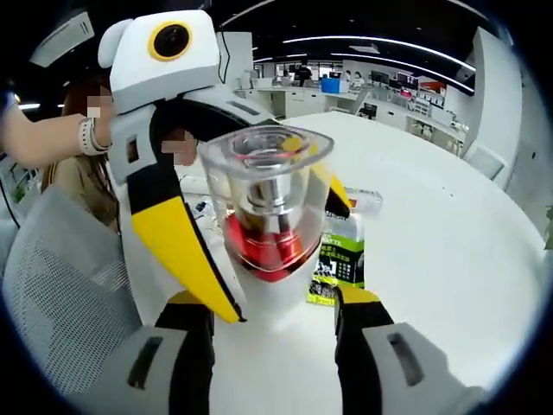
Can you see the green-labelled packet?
yes
